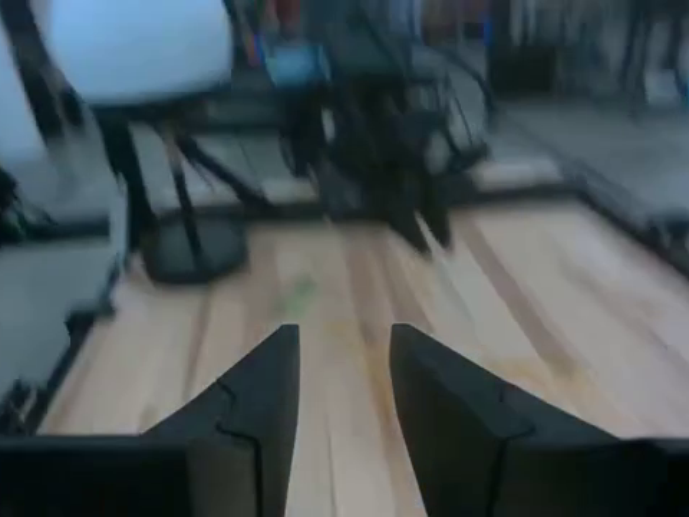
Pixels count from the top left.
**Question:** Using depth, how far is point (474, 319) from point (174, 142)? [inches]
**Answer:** 16.8 in

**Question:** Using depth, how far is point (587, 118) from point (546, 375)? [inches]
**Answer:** 163.9 in

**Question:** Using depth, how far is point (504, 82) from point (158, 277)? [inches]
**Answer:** 174.8 in

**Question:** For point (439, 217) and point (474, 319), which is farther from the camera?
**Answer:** Point (474, 319)

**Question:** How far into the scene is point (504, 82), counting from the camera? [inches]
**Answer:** 172.6 in

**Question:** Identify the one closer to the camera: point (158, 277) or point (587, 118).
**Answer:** Point (158, 277)

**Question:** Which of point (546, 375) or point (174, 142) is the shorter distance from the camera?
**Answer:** Point (546, 375)

